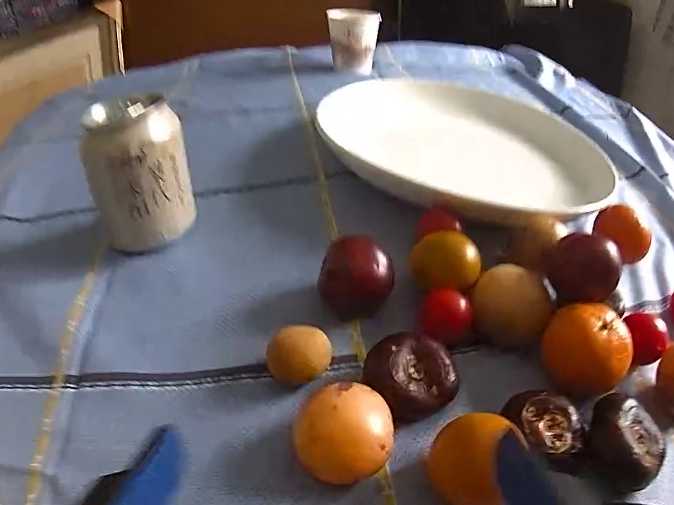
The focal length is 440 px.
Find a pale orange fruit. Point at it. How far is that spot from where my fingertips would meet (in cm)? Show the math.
Where the fingertips would meet: pixel (335, 430), depth: about 13.1 cm
Pale orange fruit: pixel (344, 433), depth: about 15.0 cm
Forward = object depth - fingertip depth = 15.0 - 13.1 = 1.9 cm
Right of the fingertips: about 0.3 cm
Down from the fingertips: about 0.6 cm
Straight-line distance = sqrt(forward^2 + right^2 + down^2) = sqrt(1.9^2 + 0.3^2 + 0.6^2) = 2.0 cm
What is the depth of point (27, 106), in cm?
98.0
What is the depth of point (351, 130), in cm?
34.4
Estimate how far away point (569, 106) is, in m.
0.467
